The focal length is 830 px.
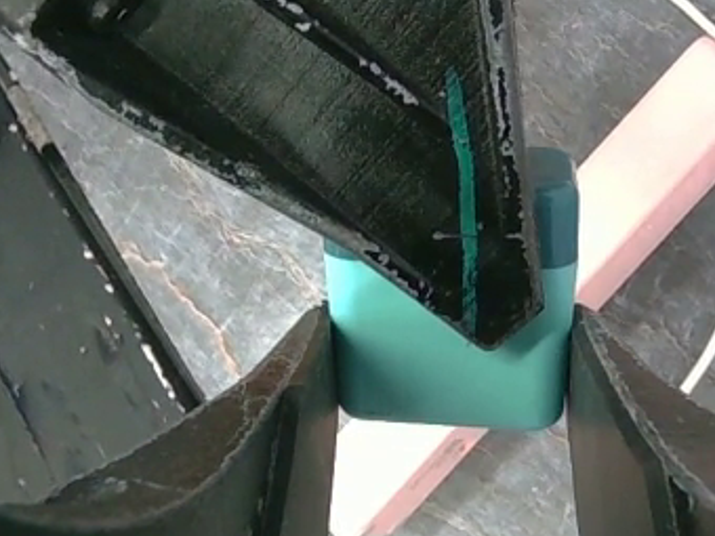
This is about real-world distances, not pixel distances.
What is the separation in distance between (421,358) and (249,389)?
0.117 ft

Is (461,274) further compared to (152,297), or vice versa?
(152,297)

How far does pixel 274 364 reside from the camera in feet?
0.397

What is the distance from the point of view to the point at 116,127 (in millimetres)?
378

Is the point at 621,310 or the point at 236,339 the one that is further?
the point at 236,339

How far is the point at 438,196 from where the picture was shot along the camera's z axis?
4.45 inches

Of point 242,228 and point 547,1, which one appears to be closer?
point 547,1

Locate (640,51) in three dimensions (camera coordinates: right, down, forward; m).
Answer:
(0.109, -0.083, 0.302)

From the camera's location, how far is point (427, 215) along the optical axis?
11.5 centimetres

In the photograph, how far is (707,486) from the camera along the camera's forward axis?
72 millimetres

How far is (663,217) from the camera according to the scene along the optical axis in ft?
0.822

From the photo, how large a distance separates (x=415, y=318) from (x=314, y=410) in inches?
0.97

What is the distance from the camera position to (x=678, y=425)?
0.090 m

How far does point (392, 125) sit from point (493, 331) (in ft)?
0.115

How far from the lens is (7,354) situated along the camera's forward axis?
1.231 ft

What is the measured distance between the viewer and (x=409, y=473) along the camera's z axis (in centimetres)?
26.5

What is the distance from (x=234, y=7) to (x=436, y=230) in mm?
40

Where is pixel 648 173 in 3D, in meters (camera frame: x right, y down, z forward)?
(0.089, -0.029, 0.241)

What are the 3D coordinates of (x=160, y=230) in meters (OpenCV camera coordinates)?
(-0.082, -0.017, 0.362)

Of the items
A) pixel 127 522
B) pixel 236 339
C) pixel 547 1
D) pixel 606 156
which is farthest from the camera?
pixel 236 339

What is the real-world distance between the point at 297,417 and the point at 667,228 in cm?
19.1

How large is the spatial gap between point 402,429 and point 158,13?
0.610 feet

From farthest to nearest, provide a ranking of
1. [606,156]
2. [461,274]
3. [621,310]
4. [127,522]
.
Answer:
1. [621,310]
2. [606,156]
3. [461,274]
4. [127,522]
